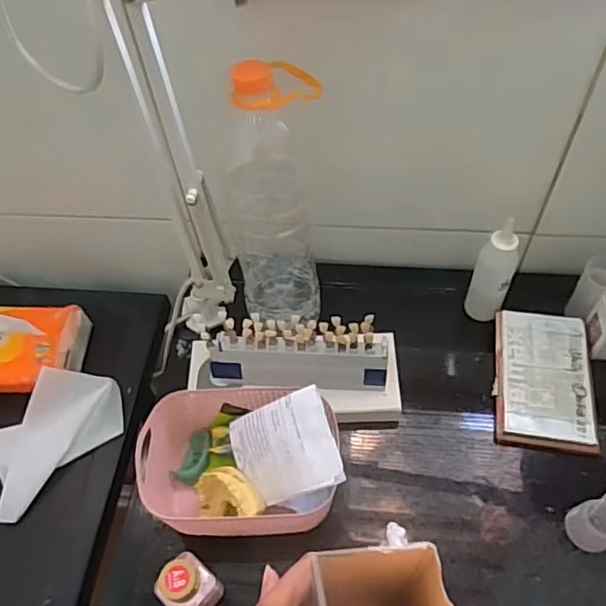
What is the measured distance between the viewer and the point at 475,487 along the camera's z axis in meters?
0.560

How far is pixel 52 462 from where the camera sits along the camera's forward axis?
0.661 metres

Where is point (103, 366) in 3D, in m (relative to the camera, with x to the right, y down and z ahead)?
(-0.254, 0.081, 0.746)

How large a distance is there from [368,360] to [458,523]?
171mm

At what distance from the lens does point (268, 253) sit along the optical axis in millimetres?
580

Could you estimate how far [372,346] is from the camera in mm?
566

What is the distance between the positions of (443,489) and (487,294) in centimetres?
22.3

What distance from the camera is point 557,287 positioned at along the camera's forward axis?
73.1 centimetres

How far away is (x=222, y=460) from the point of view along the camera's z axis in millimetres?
586

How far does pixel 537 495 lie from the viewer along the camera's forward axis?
0.554m

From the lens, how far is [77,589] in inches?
23.53

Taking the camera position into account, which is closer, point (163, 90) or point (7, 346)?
point (163, 90)

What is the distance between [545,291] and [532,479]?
0.878 feet

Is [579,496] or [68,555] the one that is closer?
[579,496]

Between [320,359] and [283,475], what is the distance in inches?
4.71

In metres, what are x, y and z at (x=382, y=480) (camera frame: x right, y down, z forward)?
(0.078, 0.174, 0.573)

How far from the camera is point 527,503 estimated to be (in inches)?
21.66

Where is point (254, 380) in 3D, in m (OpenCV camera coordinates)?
(-0.050, 0.079, 0.600)

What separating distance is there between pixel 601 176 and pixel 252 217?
0.422 metres

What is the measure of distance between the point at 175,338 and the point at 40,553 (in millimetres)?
271

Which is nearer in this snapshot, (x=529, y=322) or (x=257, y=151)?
(x=257, y=151)

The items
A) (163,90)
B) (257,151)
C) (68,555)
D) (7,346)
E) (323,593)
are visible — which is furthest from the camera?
(7,346)

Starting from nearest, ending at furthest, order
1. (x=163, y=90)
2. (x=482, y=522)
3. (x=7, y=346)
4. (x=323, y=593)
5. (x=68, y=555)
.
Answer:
(x=323, y=593) < (x=163, y=90) < (x=482, y=522) < (x=68, y=555) < (x=7, y=346)
